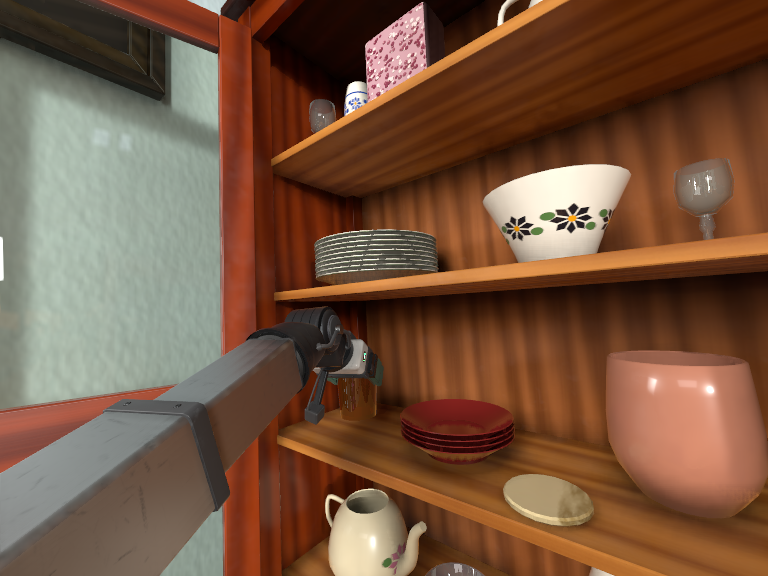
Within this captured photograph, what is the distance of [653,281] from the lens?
1.519 feet

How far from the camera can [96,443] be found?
21.2 cm

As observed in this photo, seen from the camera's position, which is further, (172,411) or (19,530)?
(172,411)

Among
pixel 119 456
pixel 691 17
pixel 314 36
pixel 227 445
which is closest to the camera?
pixel 119 456

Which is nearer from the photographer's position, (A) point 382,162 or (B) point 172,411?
(B) point 172,411

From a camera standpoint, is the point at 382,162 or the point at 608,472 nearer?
the point at 608,472

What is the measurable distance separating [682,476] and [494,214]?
334mm

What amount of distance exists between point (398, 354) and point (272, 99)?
1.992 feet

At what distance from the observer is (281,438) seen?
0.586m

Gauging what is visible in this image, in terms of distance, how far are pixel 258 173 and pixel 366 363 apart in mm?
403

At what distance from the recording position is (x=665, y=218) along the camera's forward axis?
0.457m

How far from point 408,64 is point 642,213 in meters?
0.405

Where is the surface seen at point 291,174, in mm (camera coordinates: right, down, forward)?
(-190, -233, 669)

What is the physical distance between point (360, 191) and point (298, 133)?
0.183 m

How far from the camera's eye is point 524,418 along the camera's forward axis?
0.568 meters

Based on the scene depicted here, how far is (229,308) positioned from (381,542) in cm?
45.3

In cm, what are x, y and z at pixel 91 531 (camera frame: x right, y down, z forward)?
(-15.3, 12.8, 17.0)

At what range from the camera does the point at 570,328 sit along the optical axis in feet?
1.729

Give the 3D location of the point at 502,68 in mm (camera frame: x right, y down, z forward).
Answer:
(144, -267, 396)

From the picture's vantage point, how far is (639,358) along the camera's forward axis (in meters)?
0.426

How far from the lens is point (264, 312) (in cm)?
59.5

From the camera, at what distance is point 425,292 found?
543 mm

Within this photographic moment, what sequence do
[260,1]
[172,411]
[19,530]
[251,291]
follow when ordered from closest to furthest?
1. [19,530]
2. [172,411]
3. [251,291]
4. [260,1]
